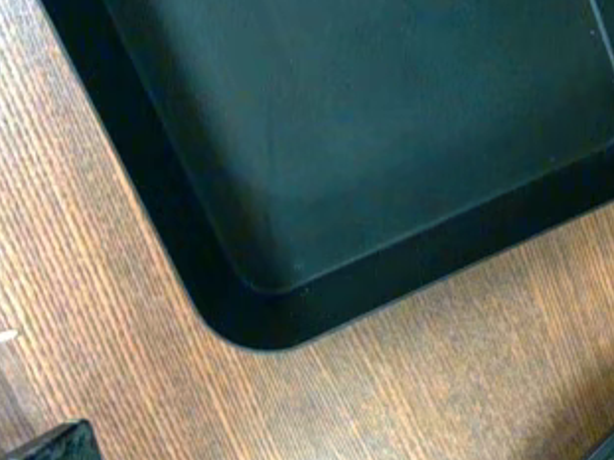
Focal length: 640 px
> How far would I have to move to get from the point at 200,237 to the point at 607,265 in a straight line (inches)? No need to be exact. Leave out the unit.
6
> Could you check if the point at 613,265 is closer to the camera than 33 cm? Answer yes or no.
Yes.
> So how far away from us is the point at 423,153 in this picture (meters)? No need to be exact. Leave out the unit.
0.24
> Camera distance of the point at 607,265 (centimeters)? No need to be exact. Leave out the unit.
25
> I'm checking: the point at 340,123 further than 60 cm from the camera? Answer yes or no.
No.
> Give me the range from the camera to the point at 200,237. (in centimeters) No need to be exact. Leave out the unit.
24
